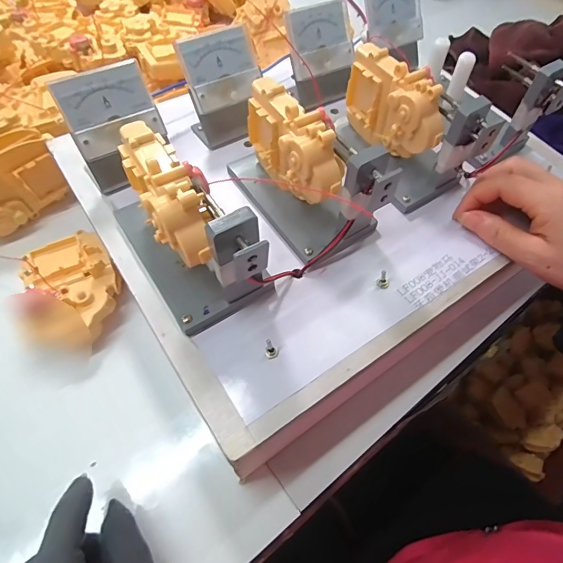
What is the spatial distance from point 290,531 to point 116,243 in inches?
9.50

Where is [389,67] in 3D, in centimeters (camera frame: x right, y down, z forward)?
(8.6, -16.7, 30.6)

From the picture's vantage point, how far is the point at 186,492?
28.9 cm

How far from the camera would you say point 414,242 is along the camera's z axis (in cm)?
31.2

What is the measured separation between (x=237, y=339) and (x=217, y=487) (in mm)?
110

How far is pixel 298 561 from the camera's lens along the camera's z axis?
0.40 metres

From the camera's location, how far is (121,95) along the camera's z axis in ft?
1.02

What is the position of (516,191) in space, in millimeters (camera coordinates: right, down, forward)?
(176, -66, 282)

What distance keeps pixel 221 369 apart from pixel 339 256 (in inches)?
4.77

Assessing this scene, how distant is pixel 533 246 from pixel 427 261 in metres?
0.08

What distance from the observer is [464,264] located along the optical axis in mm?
302

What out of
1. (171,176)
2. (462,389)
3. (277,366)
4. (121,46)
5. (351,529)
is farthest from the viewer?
(462,389)

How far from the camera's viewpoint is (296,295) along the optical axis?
0.949 ft

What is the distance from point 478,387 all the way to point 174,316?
879 millimetres

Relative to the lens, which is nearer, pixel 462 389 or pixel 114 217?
pixel 114 217

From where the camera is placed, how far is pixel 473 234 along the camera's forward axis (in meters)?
0.31

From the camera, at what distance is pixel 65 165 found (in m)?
0.36

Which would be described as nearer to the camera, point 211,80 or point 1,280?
point 211,80

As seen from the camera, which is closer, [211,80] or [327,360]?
[327,360]

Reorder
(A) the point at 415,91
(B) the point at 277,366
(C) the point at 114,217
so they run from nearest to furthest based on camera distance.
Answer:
(B) the point at 277,366 < (A) the point at 415,91 < (C) the point at 114,217

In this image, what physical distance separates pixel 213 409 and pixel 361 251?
0.520 ft

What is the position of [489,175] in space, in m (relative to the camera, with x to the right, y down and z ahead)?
(0.169, -0.086, 0.308)

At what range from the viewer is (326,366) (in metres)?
0.26
